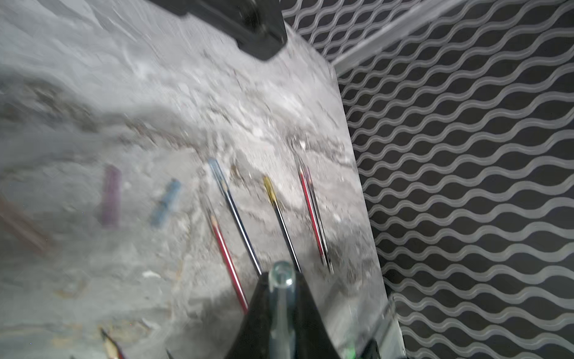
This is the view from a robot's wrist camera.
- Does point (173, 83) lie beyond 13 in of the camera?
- No
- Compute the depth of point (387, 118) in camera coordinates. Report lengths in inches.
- About 25.4 in
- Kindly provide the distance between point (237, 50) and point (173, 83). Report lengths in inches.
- About 5.8 in
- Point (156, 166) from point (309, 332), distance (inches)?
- About 8.1 in
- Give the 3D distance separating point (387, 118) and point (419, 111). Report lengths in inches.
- About 3.4 in
